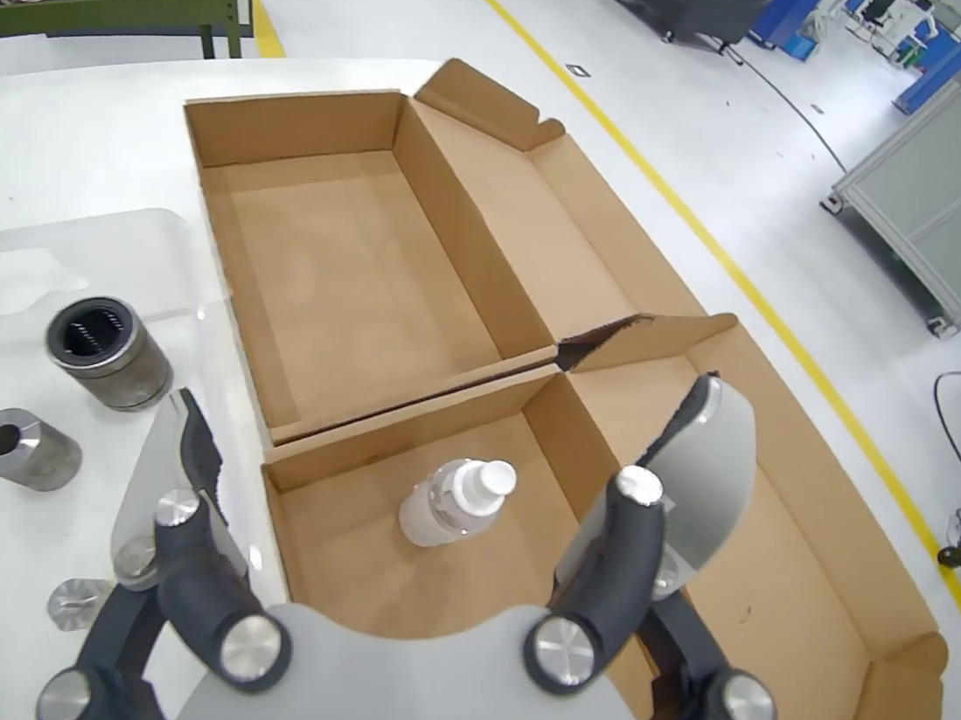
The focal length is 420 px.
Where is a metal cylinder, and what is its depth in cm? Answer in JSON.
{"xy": [120, 384], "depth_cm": 25.5}
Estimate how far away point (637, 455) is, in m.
0.288
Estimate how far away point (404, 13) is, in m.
1.855
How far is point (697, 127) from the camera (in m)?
2.004
